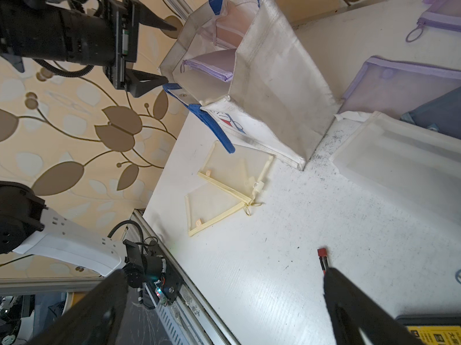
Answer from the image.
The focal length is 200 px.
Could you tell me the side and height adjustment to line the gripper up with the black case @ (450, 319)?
right by 24.9 cm and down by 14.4 cm
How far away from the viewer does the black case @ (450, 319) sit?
21.3 cm
